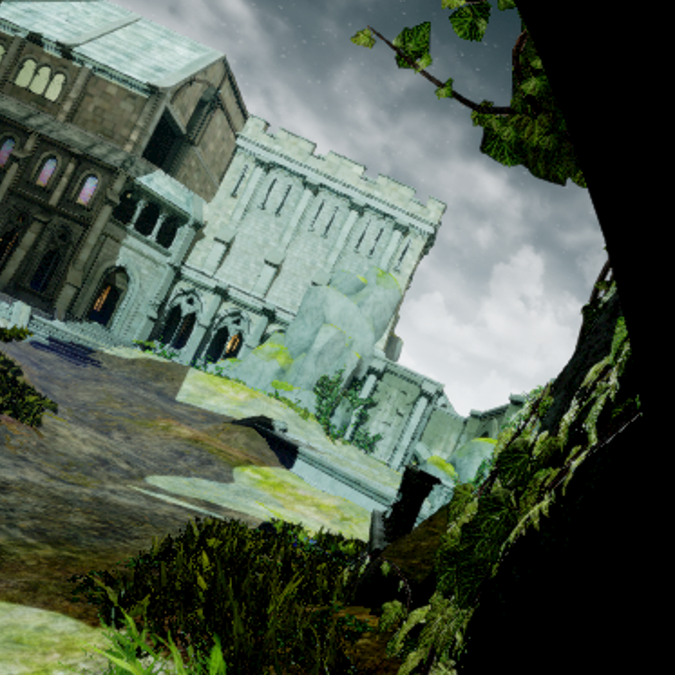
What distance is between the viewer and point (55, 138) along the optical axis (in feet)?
120

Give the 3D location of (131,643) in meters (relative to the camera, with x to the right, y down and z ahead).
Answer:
(-1.06, 1.58, 2.93)

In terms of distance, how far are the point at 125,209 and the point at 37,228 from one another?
1784 centimetres

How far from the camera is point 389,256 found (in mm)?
37966

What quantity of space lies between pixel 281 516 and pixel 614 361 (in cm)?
1057

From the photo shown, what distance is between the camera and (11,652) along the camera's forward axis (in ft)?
10.6

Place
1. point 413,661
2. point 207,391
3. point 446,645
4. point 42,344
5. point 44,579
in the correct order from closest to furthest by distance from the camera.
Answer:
1. point 446,645
2. point 413,661
3. point 44,579
4. point 42,344
5. point 207,391

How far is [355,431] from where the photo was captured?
35.4 meters

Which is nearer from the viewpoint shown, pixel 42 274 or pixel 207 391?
pixel 207 391

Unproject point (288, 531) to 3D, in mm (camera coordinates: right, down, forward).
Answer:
(-798, 3285, 9542)

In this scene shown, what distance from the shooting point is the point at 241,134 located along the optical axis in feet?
131

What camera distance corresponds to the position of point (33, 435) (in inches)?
427

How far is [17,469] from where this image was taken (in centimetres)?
865

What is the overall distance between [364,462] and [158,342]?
52.8 feet

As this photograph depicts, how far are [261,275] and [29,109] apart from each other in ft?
52.5

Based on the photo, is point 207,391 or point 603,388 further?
point 207,391

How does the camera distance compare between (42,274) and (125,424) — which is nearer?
(125,424)

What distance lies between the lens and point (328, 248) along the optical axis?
126 feet

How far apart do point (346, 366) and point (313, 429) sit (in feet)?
17.1

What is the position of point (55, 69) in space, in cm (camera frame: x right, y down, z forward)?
(-1631, -1539, 3881)

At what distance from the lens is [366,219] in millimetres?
38778

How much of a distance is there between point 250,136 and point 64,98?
10.7 meters

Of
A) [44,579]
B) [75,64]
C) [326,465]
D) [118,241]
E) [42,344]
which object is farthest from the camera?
[75,64]
